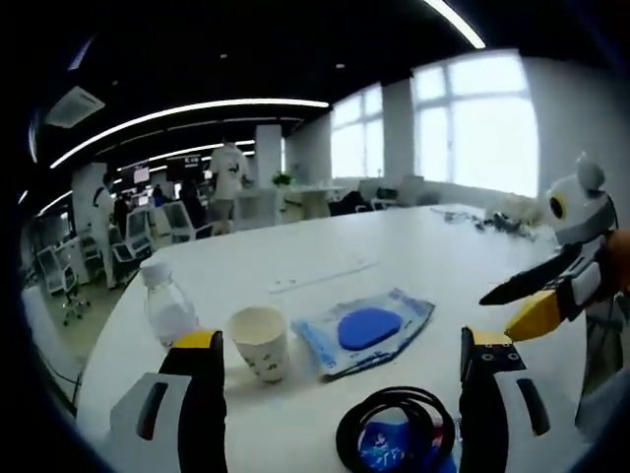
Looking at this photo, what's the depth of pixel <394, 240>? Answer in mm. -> It's 725 millimetres away.
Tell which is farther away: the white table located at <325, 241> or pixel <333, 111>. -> Pixel <333, 111>, by depth.
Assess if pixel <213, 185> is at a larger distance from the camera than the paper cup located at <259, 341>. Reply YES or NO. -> YES
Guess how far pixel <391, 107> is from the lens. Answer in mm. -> Roughly 2733 millimetres from the viewpoint.
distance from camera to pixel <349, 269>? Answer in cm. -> That's 52.2 centimetres.
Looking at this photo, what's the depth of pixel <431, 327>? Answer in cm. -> That's 29.9 centimetres.
